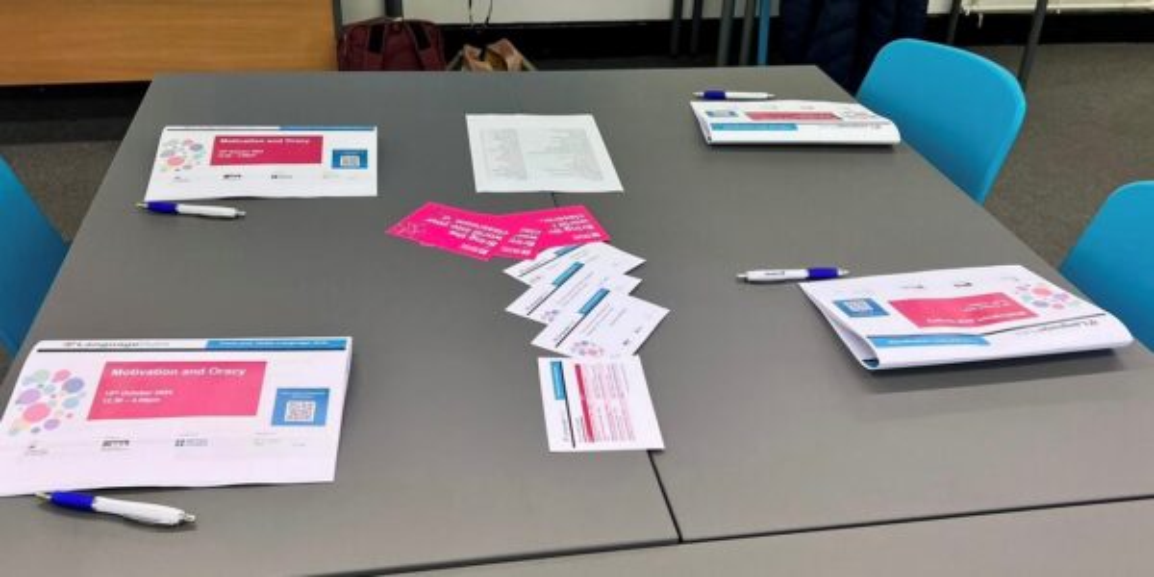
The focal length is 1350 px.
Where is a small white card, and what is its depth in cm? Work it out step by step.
Pixel: (574, 256)
Edges: (506, 270), (643, 258)
Span in pixels = sqrt((643 - 506)^2 + (270 - 258)^2) = 138 px
Real span ≈ 14.6 cm
Distance from the camera = focal length * real span / span in pixels = 1350 * 14.6 / 138 = 142.8 cm
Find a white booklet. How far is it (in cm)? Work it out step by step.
Pixel: (962, 316)
Edges: (812, 301), (1128, 331)
Span in pixels = sqrt((1128 - 812)^2 + (331 - 301)^2) = 317 px
Real span ≈ 31.4 cm
Distance from the camera = focal length * real span / span in pixels = 1350 * 31.4 / 317 = 133.7 cm
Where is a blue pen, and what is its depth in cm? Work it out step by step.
Pixel: (118, 508)
Edges: (37, 495), (195, 520)
Span in pixels = sqrt((195 - 37)^2 + (520 - 495)^2) = 160 px
Real span ≈ 13.0 cm
Distance from the camera = focal length * real span / span in pixels = 1350 * 13.0 / 160 = 109.7 cm
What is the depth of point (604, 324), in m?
1.345
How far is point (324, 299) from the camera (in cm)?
135.9
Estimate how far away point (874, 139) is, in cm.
174.2
